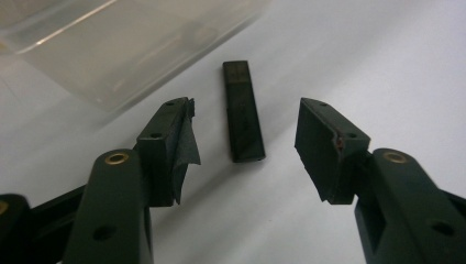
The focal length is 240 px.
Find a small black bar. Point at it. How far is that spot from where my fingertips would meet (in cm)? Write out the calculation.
Where the fingertips would meet: pixel (243, 121), depth ~ 10.8 cm
Small black bar: pixel (244, 112), depth ~ 13.6 cm
Ahead = object depth - fingertip depth = 13.6 - 10.8 = 2.8 cm
Right of the fingertips ~ 0.2 cm
Down from the fingertips ~ -0.6 cm
Total distance = sqrt(ahead**2 + right**2 + down**2) = sqrt(2.8**2 + 0.2**2 + (-0.6)**2) = 2.9 cm
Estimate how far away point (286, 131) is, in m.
0.143
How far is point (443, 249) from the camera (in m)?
0.046
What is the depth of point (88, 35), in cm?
14.9
